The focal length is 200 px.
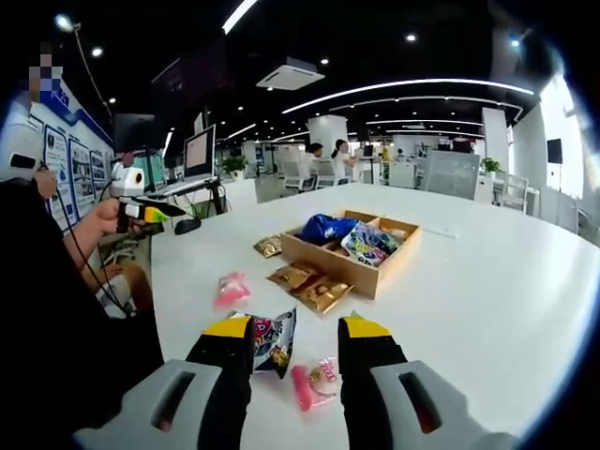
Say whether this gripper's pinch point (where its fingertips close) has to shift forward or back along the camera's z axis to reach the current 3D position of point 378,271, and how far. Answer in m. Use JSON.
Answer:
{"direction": "forward", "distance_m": 0.094}

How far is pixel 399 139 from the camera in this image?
474.2 cm

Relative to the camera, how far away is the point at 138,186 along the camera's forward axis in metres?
0.321

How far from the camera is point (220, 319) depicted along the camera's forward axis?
22.1 cm

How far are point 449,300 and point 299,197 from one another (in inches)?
30.22

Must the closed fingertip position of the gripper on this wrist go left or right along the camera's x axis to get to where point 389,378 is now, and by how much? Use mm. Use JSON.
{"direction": "right", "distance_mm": 18}

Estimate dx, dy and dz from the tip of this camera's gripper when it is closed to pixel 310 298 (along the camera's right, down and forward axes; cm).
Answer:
(0.7, 3.4, 11.4)

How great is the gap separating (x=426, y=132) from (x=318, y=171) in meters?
4.140

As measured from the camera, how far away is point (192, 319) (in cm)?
21.8

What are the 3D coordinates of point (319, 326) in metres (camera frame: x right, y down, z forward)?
(0.026, 0.111, 0.204)

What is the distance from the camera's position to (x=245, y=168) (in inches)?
86.20

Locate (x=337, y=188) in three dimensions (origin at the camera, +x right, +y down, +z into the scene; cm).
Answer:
(21.8, -21.6, 103.8)

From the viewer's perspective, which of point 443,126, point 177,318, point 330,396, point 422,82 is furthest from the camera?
point 443,126

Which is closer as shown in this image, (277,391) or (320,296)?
(277,391)

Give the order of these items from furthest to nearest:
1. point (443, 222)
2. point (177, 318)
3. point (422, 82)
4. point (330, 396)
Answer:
point (422, 82)
point (443, 222)
point (177, 318)
point (330, 396)

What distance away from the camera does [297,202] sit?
806 mm

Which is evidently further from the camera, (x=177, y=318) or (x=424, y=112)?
(x=424, y=112)

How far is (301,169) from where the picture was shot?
11.304ft

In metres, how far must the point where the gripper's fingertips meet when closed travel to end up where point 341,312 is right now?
0.114

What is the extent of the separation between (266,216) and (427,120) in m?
6.257

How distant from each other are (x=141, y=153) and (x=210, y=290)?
5.124ft

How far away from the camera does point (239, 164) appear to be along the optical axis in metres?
2.118

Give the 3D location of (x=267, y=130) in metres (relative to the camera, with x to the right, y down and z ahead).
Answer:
(-0.825, -2.801, 5.102)

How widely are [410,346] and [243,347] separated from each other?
177 mm

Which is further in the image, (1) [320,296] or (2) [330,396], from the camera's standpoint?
(1) [320,296]

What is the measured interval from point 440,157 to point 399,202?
771mm

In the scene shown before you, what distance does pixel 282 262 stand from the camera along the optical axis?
1.153 feet
